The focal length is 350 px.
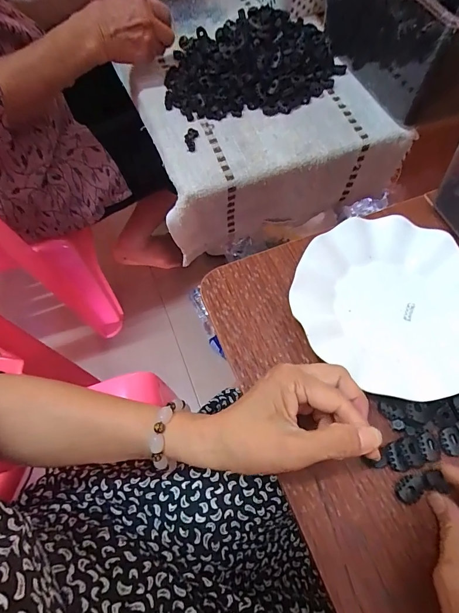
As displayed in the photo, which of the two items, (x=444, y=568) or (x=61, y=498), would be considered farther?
(x=61, y=498)

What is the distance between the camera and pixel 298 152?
470 millimetres

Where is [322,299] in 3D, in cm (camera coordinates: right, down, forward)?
(9.1, -0.7, 34.3)

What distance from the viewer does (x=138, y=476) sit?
0.396 metres

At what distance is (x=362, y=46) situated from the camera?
1.692ft

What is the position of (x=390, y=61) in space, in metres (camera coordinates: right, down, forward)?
(0.233, -0.355, 0.511)

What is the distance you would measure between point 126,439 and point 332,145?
1.449 feet

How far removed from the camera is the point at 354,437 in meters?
0.233

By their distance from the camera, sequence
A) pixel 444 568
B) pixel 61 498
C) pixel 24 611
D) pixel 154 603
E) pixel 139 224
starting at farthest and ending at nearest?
pixel 139 224
pixel 61 498
pixel 154 603
pixel 444 568
pixel 24 611

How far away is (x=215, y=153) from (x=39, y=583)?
0.469m

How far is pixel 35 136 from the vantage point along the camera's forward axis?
52.3cm

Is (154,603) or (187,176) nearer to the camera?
(154,603)

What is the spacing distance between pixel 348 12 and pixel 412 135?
8.34 inches

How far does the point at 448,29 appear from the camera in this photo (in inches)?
14.85

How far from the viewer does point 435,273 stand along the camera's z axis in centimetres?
35.1

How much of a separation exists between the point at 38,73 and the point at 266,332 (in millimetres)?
451

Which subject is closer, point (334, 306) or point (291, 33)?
point (334, 306)

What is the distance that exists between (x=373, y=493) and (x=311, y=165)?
39.8 centimetres

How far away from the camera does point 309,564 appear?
450 millimetres

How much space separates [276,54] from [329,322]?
400 millimetres

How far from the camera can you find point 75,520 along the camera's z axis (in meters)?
0.343

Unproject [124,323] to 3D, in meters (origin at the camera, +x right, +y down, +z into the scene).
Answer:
(-0.264, 0.042, 0.893)

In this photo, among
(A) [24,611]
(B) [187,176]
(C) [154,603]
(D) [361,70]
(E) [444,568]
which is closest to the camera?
(A) [24,611]
